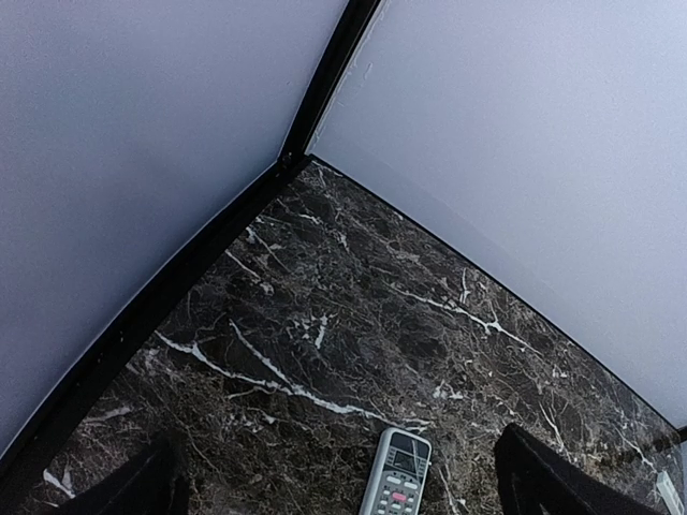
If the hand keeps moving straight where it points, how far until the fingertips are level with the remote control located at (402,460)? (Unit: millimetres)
138 millimetres from the fingertips.
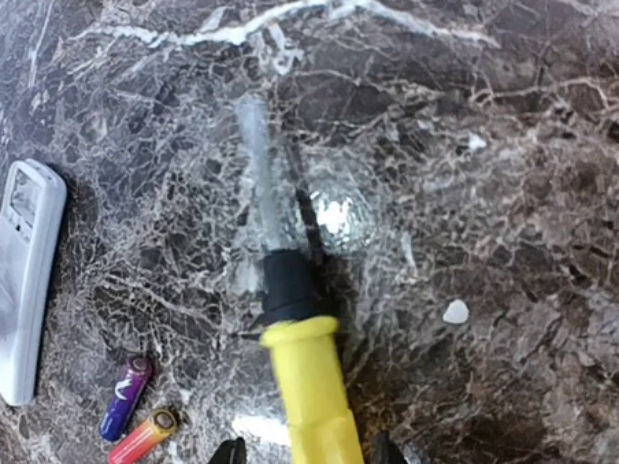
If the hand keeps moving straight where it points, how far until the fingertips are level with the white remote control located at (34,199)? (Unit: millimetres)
127 millimetres from the fingertips.
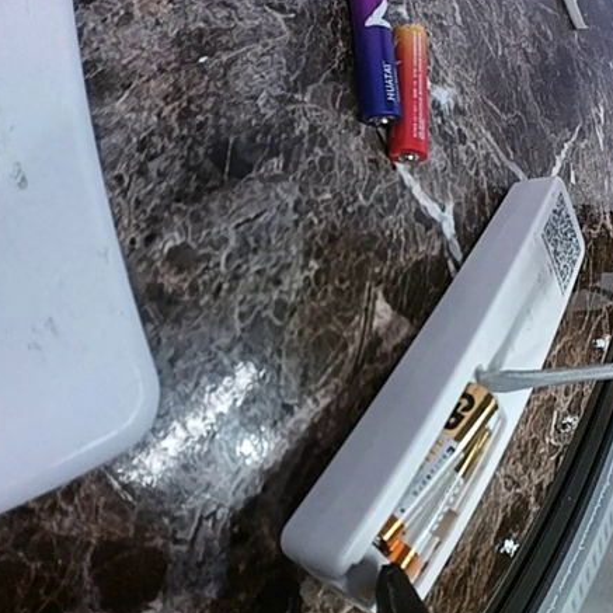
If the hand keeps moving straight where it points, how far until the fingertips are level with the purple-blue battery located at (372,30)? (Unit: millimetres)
67 millimetres from the fingertips.
